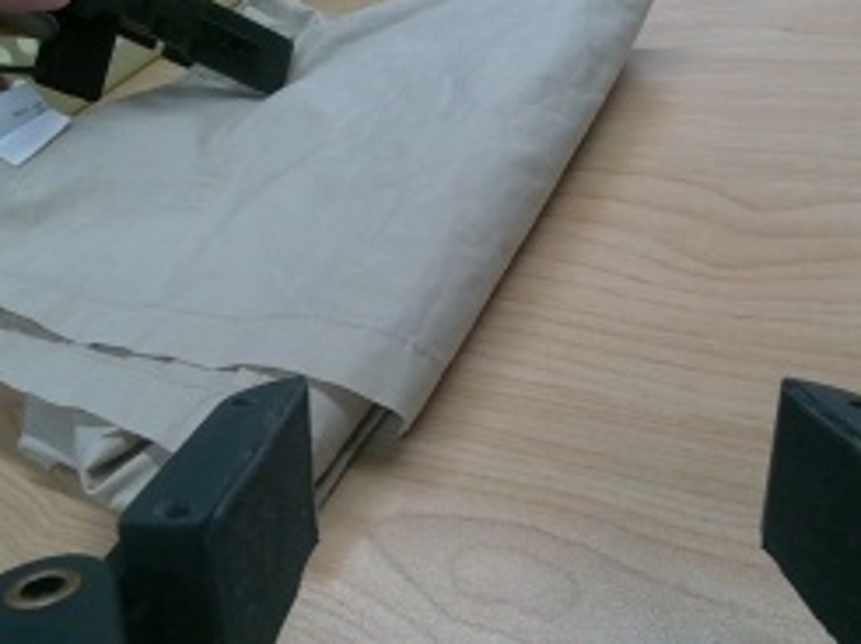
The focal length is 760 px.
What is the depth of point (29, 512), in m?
0.18
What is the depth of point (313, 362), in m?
0.17
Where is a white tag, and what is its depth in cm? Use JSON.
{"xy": [8, 120], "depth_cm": 26.0}
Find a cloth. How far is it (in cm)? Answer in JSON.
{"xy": [243, 239], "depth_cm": 20.8}
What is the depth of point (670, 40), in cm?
28.2
